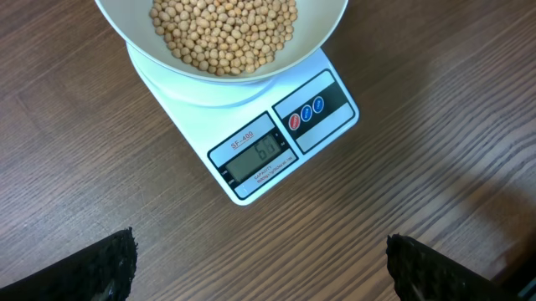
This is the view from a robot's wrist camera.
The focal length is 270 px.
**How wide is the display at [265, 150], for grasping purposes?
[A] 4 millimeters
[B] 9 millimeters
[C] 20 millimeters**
[C] 20 millimeters

